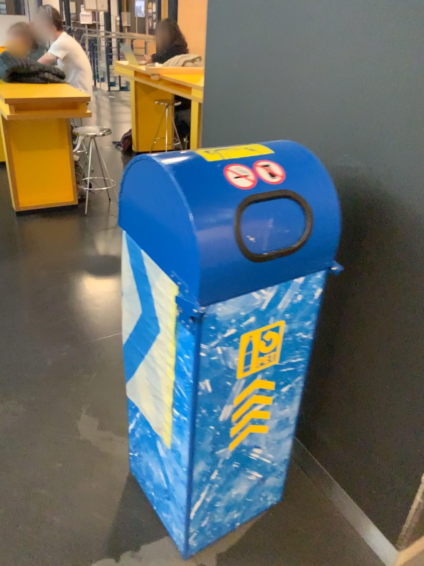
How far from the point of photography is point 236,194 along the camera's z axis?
91cm

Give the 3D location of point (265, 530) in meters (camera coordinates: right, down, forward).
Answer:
(0.16, 0.76, 1.40)

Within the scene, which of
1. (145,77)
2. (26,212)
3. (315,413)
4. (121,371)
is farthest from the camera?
(145,77)

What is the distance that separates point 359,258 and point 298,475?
0.82 meters

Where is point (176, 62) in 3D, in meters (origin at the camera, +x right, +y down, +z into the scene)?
(-0.33, -2.05, 4.48)

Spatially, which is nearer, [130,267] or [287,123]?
[130,267]

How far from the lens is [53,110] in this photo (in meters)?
2.85

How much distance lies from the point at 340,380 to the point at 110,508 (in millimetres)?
802

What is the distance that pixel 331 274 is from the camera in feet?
3.58

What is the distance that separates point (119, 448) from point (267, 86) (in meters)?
1.29

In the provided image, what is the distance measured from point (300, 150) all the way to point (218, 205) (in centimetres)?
29

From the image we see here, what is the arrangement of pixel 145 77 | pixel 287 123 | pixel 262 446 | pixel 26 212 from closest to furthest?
1. pixel 262 446
2. pixel 287 123
3. pixel 26 212
4. pixel 145 77

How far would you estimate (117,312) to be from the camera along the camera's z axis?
7.78 ft

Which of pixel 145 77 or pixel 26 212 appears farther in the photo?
pixel 145 77

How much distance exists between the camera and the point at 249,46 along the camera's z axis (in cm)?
144

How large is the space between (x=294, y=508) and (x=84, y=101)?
2562mm

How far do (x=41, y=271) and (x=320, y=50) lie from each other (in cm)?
208

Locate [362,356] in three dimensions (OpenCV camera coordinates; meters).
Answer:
(0.41, 0.22, 1.27)

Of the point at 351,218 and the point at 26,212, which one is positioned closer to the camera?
the point at 351,218

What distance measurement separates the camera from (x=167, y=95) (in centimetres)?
446

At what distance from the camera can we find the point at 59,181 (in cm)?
359

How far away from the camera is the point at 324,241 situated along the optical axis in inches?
39.6

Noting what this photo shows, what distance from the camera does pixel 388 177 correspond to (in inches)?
42.2
